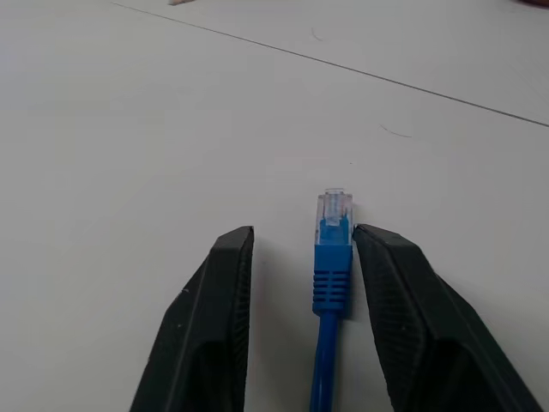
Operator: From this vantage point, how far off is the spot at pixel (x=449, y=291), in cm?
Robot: 6.4
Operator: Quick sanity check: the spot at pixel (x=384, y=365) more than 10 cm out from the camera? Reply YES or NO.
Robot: NO
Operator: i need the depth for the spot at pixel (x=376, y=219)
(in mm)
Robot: 116
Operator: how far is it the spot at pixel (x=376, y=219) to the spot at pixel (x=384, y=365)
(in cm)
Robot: 5.4
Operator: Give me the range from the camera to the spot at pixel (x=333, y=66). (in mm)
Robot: 183
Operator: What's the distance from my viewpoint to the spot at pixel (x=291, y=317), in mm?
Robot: 96
